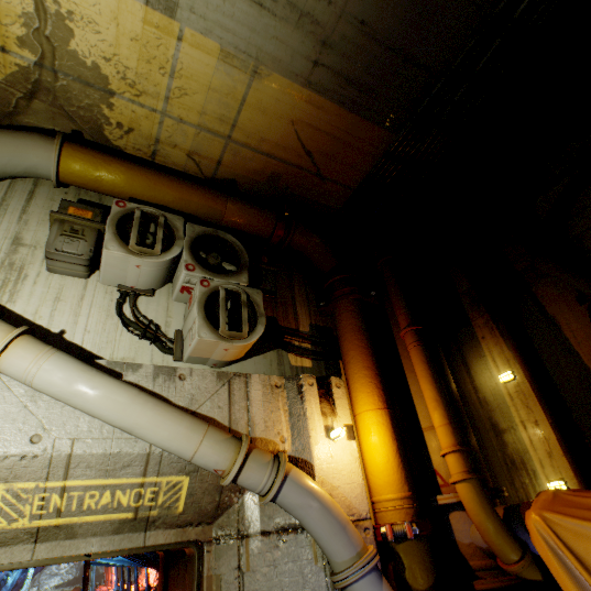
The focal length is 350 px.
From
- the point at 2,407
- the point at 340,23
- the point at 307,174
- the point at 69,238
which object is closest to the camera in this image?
the point at 2,407

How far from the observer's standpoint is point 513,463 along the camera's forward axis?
4563 millimetres

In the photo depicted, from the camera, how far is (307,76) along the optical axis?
14.7 ft

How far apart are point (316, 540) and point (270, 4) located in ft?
17.6

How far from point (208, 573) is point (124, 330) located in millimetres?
2589

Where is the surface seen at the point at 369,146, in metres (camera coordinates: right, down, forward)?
(1.10, -2.21, 5.37)

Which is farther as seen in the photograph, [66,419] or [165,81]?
[165,81]

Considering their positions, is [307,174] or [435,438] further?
[307,174]

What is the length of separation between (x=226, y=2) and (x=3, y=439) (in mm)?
4588

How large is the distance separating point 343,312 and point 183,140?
3.27 meters

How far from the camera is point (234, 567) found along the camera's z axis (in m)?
3.26

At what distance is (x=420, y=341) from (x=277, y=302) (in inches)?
82.2

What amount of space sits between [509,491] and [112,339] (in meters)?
5.27

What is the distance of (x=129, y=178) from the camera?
439 centimetres

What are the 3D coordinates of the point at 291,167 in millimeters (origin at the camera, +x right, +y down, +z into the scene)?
(-69, -1954, 5504)

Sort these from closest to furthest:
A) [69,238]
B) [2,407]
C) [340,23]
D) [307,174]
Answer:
[2,407] → [69,238] → [340,23] → [307,174]

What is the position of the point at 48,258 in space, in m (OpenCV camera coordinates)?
(-2.60, -0.39, 3.71)

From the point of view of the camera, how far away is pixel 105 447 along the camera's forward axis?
2.97 meters

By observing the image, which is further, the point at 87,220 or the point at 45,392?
the point at 87,220

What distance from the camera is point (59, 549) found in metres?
2.86

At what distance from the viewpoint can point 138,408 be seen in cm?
294

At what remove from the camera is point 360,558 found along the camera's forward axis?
297 cm

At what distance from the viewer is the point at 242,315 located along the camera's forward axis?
13.1 feet
